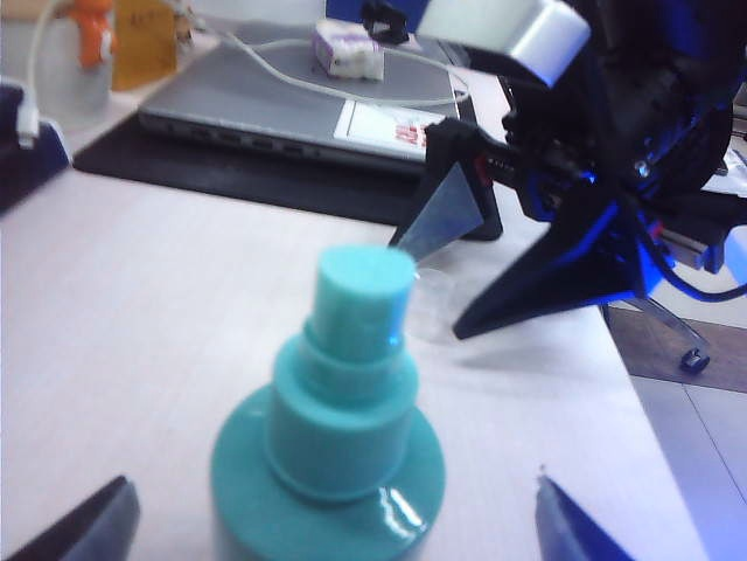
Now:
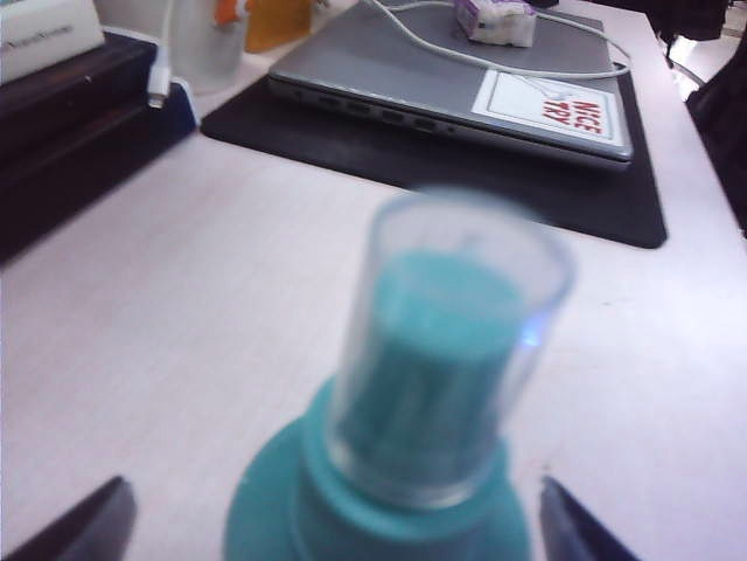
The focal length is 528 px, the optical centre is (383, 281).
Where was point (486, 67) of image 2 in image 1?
[344, 98]
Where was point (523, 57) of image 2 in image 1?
[376, 88]
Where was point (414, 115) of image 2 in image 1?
[283, 141]
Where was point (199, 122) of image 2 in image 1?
[71, 158]
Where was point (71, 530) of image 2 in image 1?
on the gripper
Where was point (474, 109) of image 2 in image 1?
[335, 134]
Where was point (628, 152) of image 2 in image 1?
hidden
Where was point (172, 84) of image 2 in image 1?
[41, 124]
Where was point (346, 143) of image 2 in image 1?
[220, 170]
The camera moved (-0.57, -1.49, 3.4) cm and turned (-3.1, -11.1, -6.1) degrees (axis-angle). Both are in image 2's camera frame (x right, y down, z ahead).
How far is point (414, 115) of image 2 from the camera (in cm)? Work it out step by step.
Match in image 1: (283, 141)
Lens distortion: small
Without the rotation = (283, 141) rotated by (3.1, 11.1, 6.1) degrees = (402, 108)
Disparity in x = 402 - 414 = -12 px
Pixels from centre = 402 - 383 = 19 px
Depth = (focal length * move right - pixels from centre * move ahead) / disparity = (528 * (-0.57) - 19 * 3.4) / (-12) = (-300.96 - 64.6) / (-12) = -365.56 / (-12) = 30.5 cm
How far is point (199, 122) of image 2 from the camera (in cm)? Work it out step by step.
Match in image 1: (71, 158)
Lens distortion: small
Without the rotation = (71, 158) rotated by (3.1, 11.1, 6.1) degrees = (207, 114)
Disparity in x = 207 - 199 = 8 px, too small to triangulate
Depth by eye ~ 30.7 cm
